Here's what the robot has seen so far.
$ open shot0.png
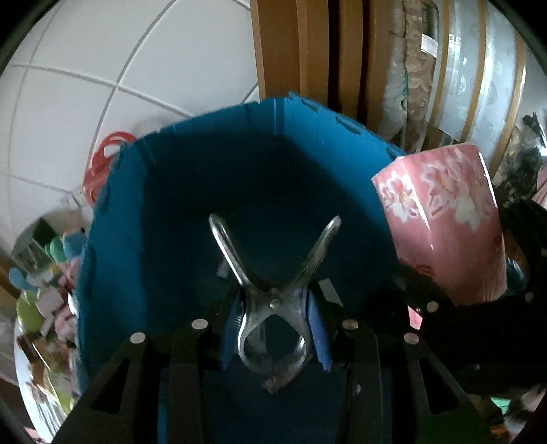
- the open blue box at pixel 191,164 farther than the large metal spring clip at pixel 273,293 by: 35.2 cm
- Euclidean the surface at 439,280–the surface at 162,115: 73.3 cm
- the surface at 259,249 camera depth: 48.9 cm
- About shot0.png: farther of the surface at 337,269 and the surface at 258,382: the surface at 337,269
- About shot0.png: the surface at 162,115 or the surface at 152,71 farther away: the surface at 162,115
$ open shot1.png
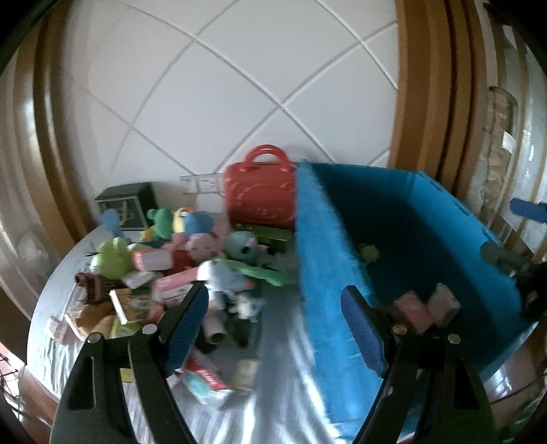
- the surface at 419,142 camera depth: 62.7 cm
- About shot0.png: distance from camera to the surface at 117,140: 46.6 cm
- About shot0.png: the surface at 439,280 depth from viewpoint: 13.5 cm
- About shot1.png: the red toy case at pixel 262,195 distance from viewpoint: 67.3 cm
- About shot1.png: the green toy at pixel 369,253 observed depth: 56.7 cm
